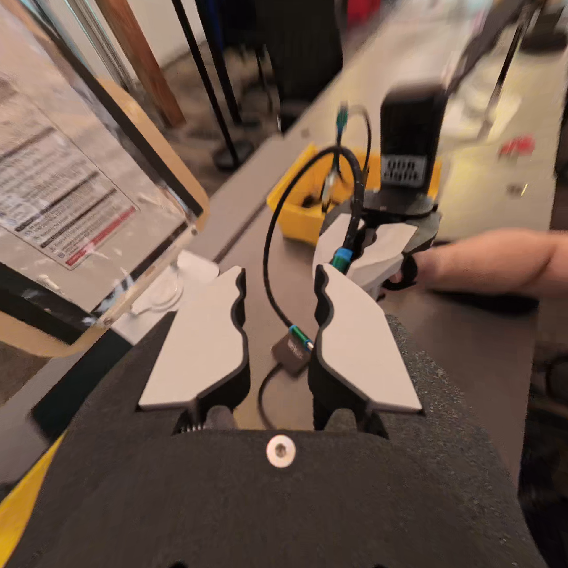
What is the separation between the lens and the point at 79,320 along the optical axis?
0.330m

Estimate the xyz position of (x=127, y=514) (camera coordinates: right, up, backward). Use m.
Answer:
(-0.027, -0.040, -0.041)

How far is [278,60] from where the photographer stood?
1.120 meters

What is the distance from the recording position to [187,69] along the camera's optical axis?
12.369 ft

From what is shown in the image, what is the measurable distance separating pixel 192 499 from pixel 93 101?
444 mm

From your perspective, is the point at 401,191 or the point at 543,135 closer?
the point at 401,191

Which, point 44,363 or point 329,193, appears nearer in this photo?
point 329,193

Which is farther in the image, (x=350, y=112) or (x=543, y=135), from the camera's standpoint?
(x=350, y=112)

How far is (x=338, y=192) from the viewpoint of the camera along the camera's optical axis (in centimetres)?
56.6

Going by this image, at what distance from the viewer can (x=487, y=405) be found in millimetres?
333

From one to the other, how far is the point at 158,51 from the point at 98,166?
543.9 cm

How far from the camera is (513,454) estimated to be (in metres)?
0.302

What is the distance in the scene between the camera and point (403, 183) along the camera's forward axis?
232 millimetres

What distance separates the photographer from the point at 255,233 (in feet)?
1.933

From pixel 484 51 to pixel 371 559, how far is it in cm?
80.2

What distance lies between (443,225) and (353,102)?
706 millimetres

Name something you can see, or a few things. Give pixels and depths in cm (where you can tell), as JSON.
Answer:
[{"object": "framed sign", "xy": [77, 199], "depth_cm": 31.2}, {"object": "yellow bin", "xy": [295, 215], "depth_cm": 48.1}, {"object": "grey table", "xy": [445, 338], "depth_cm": 39.0}, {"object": "small black switch", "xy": [289, 356], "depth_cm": 40.5}, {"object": "black braided HDMI cable", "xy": [270, 233]}]

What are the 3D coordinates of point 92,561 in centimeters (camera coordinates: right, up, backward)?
(-2.9, -4.2, -3.6)
